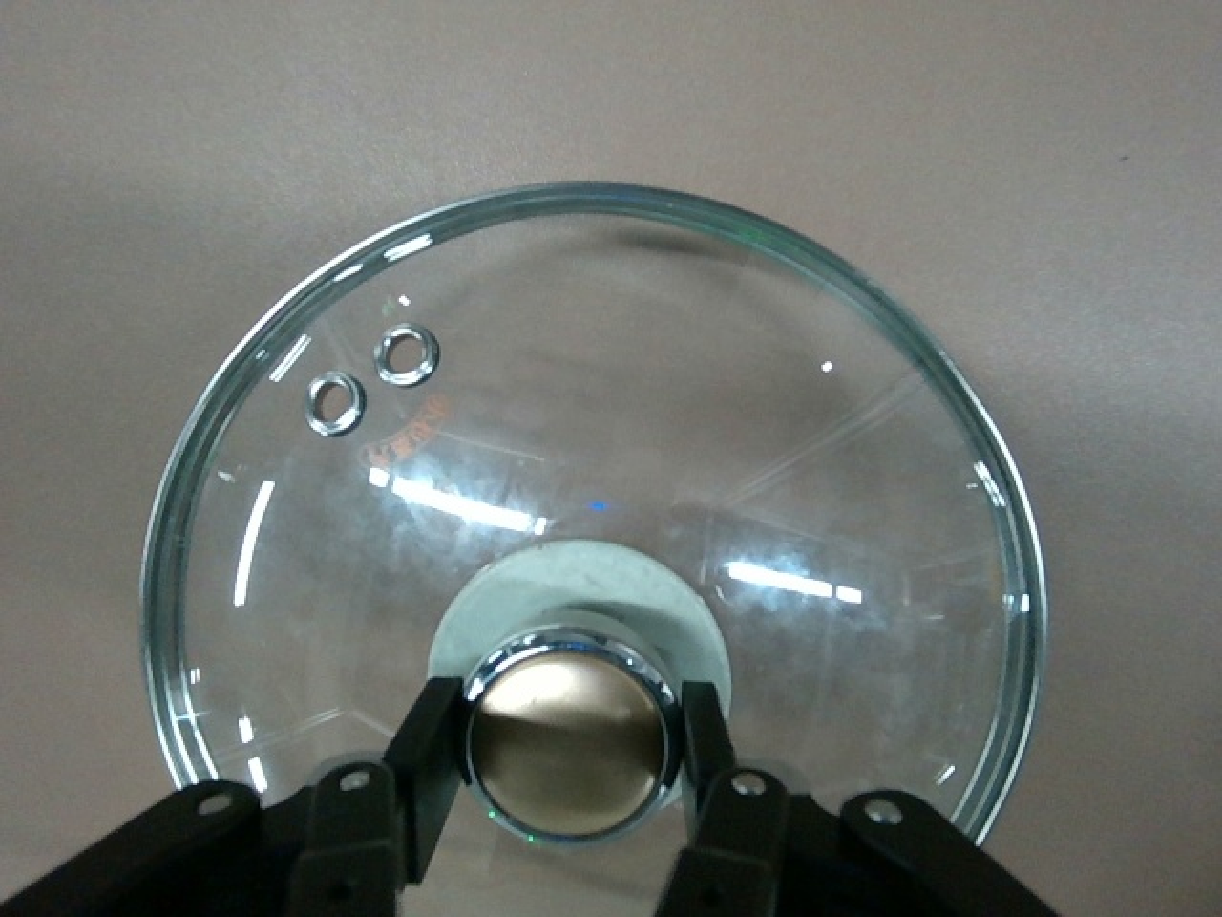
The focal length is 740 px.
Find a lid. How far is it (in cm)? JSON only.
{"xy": [638, 386], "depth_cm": 23.0}
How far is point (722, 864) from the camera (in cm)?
9.0
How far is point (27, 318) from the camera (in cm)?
25.4
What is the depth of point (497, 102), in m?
0.23
